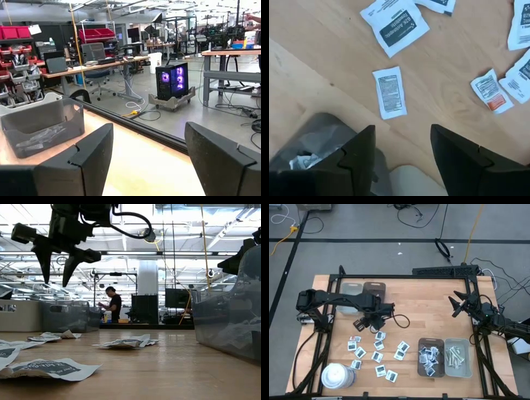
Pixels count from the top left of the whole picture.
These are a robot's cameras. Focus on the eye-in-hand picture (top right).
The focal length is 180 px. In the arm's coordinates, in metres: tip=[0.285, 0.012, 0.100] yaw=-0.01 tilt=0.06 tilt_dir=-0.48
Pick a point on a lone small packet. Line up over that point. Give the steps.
Lone small packet: pixel (389, 92)
Spot straight below the gripper: (389, 83)
Error right in the picture ≈ 0.000 m
Error up in the picture ≈ -0.012 m
Picture right, in the arm's axes = (cos(yaw), sin(yaw)) = (cos(-0.01), sin(-0.01)) = (1.000, -0.010)
Picture up, in the arm's axes = (-sin(yaw), cos(yaw)) = (0.010, 1.000)
Move = error right × picture right + error up × picture up = 0.000 × (1.000, -0.010) + (-0.012) × (0.010, 1.000) = (0.000, -0.012) m
New position = tip + move = (0.285, 0.012) + (0.000, -0.012) = (0.285, 0.000) m
Distance to move = √(0.000² + (-0.012)²) = 0.012 m
Lined up to begin with (within 0.02 m)? 0.012 < 0.02, so yes
